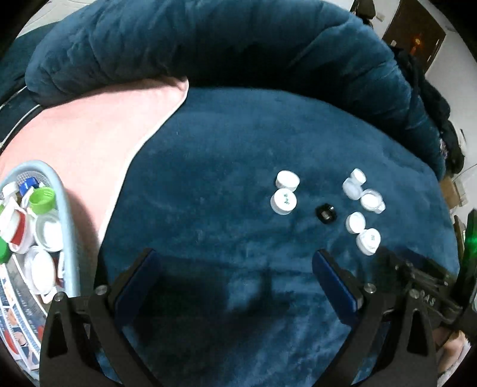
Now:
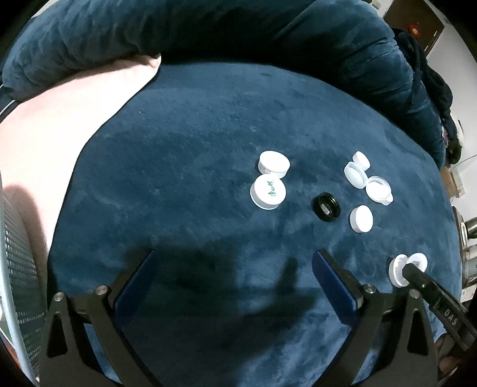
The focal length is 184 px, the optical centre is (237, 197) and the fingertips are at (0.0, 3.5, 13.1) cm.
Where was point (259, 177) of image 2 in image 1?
[277, 191]
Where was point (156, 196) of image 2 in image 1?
[201, 203]
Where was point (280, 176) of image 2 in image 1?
[292, 190]
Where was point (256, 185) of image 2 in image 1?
[275, 196]
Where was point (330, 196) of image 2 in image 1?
[329, 206]
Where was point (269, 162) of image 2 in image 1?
[284, 179]
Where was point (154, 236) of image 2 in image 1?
[201, 231]
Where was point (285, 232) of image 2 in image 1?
[295, 231]
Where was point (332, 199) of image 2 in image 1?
[331, 207]
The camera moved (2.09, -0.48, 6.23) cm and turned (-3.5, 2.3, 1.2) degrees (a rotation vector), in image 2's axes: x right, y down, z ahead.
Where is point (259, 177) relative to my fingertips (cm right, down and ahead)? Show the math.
Same point in image 1: (277, 191)
Lens distortion: too large to triangulate
Depth ≈ 16.8 cm
Right of the camera = (x - centre x) · depth / focal length = (259 - 237) · 16.8 / 184 = 2.0 cm
Down from the camera = (y - centre y) · depth / focal length = (177 - 197) · 16.8 / 184 = -1.8 cm
From the fingertips = (right, down, depth) - fingertips = (2.0, -1.8, 16.8) - (0.0, 3.5, 13.1) = (2.0, -5.3, 3.7) cm
Between the fingers? no
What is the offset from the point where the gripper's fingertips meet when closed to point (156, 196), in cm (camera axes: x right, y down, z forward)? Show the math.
Same point in image 1: (201, 203)
Lens distortion: too large to triangulate
Depth ≈ 15.7 cm
Right of the camera ≈ -7.4 cm
Down from the camera ≈ -0.1 cm
From the fingertips = (right, down, depth) - fingertips = (-7.4, -0.1, 15.7) - (0.0, 3.5, 13.1) = (-7.4, -3.6, 2.6) cm
Between the fingers? no
